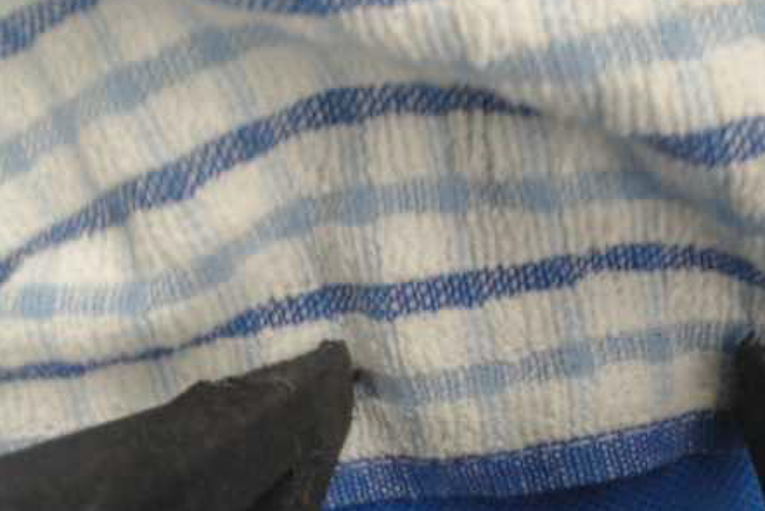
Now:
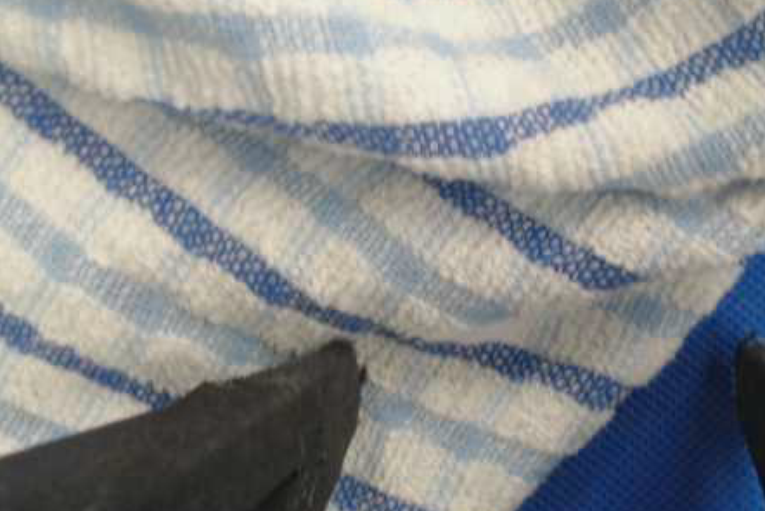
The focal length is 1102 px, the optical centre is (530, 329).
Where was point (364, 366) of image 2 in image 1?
moved
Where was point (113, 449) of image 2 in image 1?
on the gripper
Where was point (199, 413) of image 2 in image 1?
on the gripper
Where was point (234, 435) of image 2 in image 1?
on the gripper
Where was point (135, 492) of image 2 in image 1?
on the gripper
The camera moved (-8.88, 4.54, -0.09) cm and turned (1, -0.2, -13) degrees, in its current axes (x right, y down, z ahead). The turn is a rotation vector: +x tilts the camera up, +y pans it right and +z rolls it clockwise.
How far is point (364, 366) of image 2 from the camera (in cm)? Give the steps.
Same point in image 1: it moved, so can't triangulate
Depth ≈ 16.2 cm
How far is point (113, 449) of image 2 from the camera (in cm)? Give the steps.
Same point in image 1: it moves with the camera, so can't triangulate
Depth ≈ 11.2 cm
